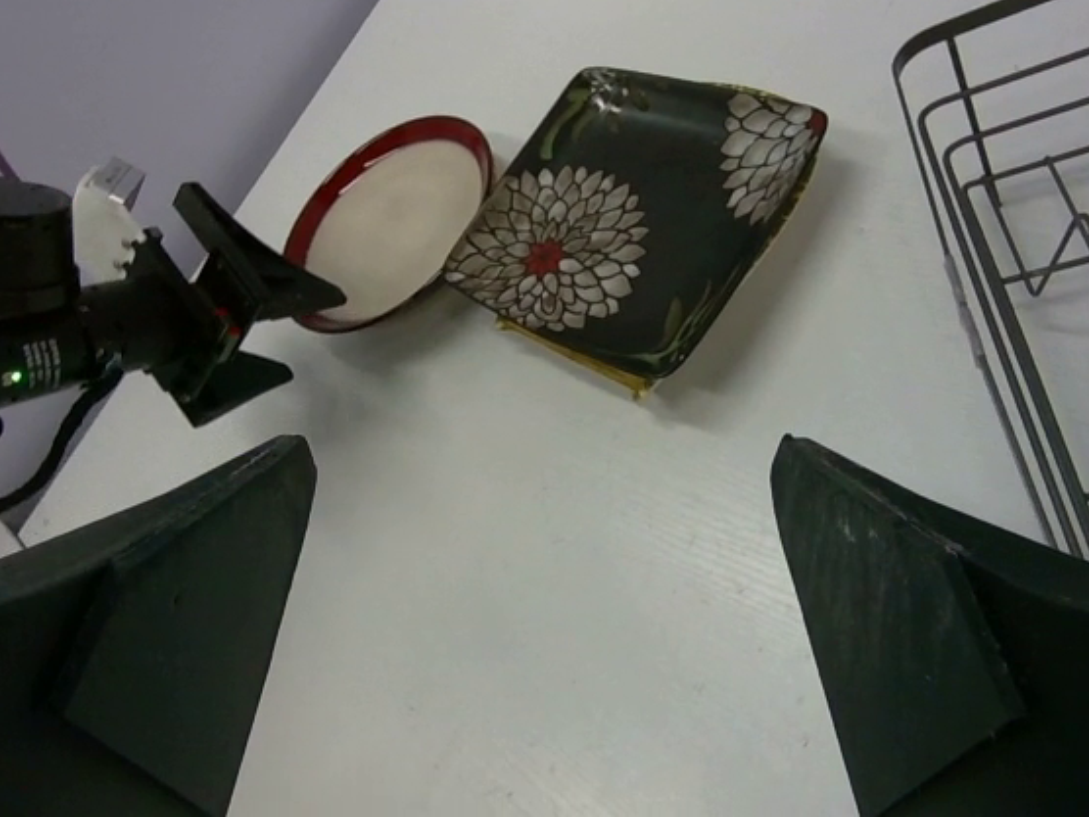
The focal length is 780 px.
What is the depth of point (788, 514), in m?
0.139
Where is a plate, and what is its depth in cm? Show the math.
Position in the image: (651, 191)
Edge pixels: (546, 343), (719, 86)
Span in pixels = √((719 − 546)² + (343 − 86)²) = 310 px
Actual span ≈ 19.4 cm
Distance from the camera = focal length × actual span ÷ span in pixels = 780 × 19.4 ÷ 310 = 48.8 cm
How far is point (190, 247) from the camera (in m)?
0.803
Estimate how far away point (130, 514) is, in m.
0.102
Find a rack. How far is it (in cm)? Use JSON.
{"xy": [1035, 96], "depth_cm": 42.1}
